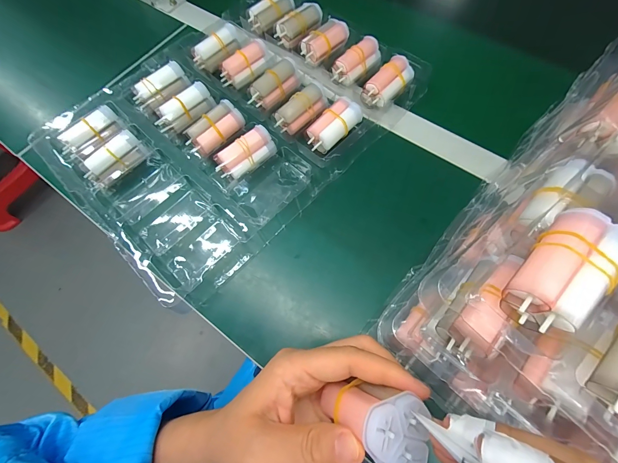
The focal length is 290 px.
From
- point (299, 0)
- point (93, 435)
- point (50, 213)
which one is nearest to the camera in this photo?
point (93, 435)

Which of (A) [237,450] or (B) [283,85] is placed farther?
(B) [283,85]

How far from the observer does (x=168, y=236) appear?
1.000 feet

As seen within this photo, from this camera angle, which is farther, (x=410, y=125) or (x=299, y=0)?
(x=299, y=0)

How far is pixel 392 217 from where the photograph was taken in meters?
0.305

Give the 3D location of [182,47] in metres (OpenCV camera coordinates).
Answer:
(-0.163, -0.238, 0.374)

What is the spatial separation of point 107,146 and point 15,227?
81.0 cm

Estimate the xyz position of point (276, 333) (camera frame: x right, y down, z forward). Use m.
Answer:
(-0.031, 0.097, 0.274)

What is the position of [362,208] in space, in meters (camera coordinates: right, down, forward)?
(0.058, -0.025, 0.312)

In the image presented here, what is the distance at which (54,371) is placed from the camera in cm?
77.4

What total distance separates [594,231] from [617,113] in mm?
137

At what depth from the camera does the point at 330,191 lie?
322 mm

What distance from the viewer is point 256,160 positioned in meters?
0.319

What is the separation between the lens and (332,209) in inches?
12.33

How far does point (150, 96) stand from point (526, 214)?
15.72 inches

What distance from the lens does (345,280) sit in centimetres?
28.7

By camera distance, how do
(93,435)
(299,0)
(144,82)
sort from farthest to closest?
1. (299,0)
2. (144,82)
3. (93,435)

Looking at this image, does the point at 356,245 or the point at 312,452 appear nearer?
the point at 312,452

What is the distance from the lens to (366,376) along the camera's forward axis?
0.160 metres

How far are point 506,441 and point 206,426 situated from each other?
0.166 m

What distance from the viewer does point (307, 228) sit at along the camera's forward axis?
12.11 inches

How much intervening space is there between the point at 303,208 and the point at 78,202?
0.236 meters
